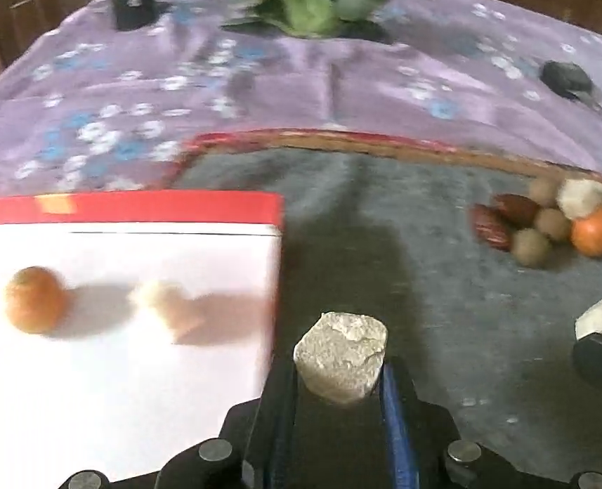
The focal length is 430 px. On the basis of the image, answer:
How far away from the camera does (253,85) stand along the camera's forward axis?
0.351 m

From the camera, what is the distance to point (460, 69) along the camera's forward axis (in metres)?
0.394

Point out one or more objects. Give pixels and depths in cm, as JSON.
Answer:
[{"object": "beige crumbly block", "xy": [340, 357], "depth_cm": 11.6}, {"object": "red-rimmed white tray", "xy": [230, 209], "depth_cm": 22.0}, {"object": "purple flowered tablecloth", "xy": [272, 76], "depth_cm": 36.0}, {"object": "grey felt mat", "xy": [411, 260], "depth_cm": 22.7}]

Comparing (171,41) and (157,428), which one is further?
(171,41)

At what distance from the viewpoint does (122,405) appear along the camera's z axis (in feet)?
0.533

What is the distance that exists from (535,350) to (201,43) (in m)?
0.411

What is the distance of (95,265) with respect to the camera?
8.50 inches

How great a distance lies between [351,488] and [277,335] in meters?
0.075

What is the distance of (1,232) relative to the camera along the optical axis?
0.776 ft

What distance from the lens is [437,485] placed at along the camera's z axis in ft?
0.225

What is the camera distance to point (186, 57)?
39.1cm

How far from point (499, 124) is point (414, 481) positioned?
318mm

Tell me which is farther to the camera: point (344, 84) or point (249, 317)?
point (344, 84)

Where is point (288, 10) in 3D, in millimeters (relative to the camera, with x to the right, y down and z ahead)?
(-17, -235, 392)

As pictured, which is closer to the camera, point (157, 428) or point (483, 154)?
point (157, 428)

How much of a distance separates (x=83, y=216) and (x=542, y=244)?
262 millimetres

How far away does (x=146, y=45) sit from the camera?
41.9 cm

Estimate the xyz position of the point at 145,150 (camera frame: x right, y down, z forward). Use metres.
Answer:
(-0.113, -0.068, 0.294)
